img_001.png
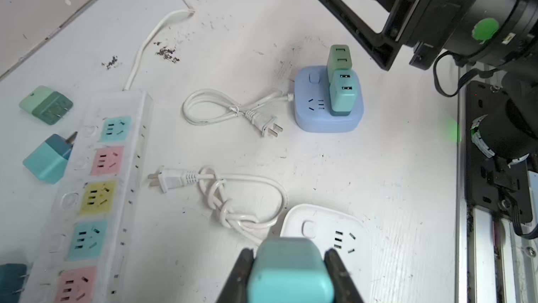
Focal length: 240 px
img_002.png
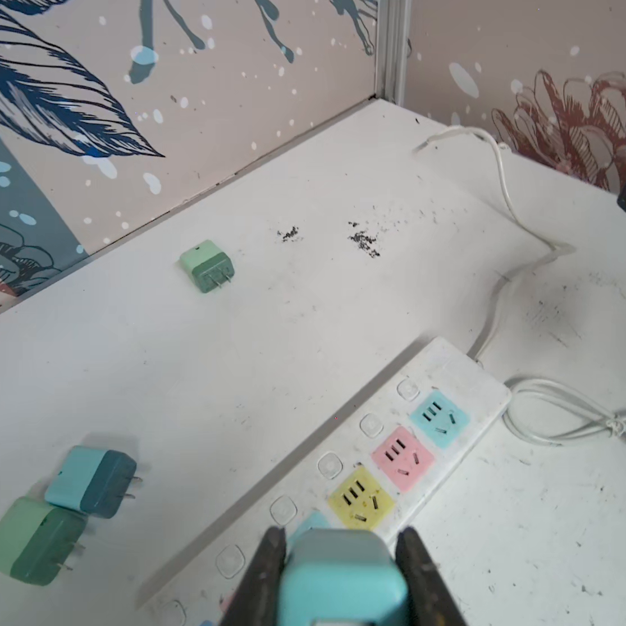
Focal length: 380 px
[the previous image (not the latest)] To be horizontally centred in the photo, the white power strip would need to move right.
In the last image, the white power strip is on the right.
